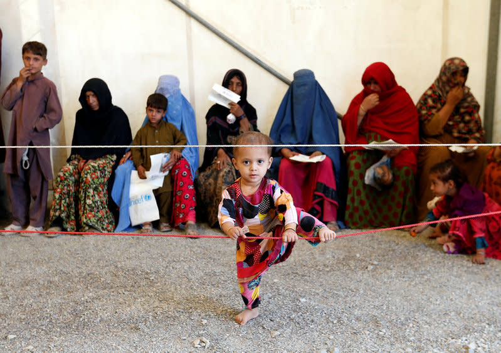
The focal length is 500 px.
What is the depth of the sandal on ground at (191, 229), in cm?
359.0
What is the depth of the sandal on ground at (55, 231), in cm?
361.3
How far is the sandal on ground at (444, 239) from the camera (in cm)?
315.0
